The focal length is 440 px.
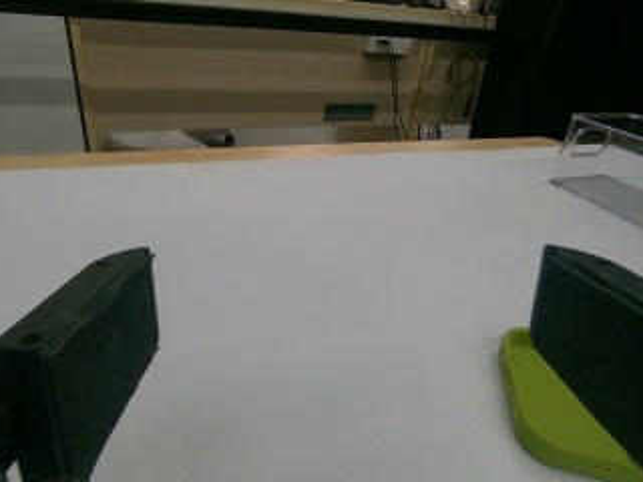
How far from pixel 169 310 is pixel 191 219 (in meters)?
0.108

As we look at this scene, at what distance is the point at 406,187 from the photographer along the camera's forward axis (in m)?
0.434

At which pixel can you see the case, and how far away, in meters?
[553,412], 0.209 meters

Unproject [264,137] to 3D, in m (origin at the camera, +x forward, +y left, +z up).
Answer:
(1.571, 0.210, 0.375)

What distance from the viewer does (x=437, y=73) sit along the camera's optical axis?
5.560 feet

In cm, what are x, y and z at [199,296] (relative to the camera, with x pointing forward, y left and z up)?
(25.3, 7.2, -3.2)

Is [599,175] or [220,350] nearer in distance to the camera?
[220,350]

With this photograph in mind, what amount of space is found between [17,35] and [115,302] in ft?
4.620

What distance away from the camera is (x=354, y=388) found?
8.19 inches

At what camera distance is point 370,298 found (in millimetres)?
271

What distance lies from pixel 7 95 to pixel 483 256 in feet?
4.482

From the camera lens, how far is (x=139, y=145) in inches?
62.30

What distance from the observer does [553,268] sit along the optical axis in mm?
92

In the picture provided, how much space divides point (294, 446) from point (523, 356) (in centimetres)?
13.7

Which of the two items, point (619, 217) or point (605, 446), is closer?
point (605, 446)

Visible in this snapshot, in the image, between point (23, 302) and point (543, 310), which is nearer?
point (543, 310)

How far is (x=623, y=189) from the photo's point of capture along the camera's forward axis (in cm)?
42.3

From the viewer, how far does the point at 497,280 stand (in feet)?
1.005
